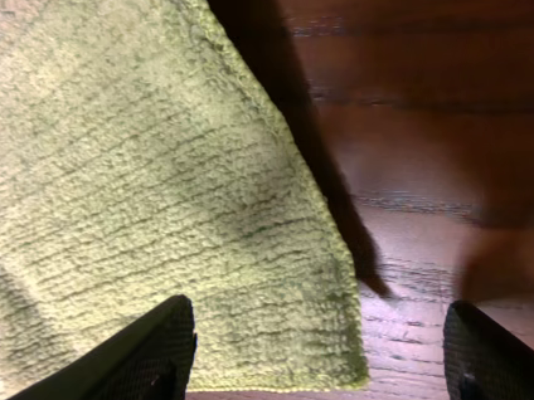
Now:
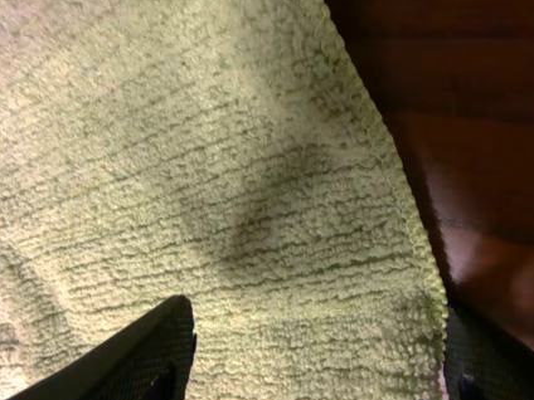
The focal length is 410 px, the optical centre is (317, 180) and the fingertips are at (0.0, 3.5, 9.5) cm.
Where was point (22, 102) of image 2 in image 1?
out of view
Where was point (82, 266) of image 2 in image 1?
[46, 258]
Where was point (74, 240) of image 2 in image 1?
[37, 235]
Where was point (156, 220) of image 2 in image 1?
[105, 207]
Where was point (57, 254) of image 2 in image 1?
[22, 250]
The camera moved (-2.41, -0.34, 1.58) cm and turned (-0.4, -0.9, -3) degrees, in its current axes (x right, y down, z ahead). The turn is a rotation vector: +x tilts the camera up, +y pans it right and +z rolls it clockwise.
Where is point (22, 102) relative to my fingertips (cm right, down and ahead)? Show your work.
In image 1: out of view, so can't triangulate
Estimated depth ≈ 11.6 cm
Right of the camera ≈ -8.5 cm
Down from the camera ≈ -2.2 cm
From the fingertips = (right, down, depth) - fingertips = (-8.5, -2.2, 11.6) - (0.0, 3.5, 9.5) = (-8.5, -5.7, 2.1) cm
If I closed now, would that point be between the fingertips? no
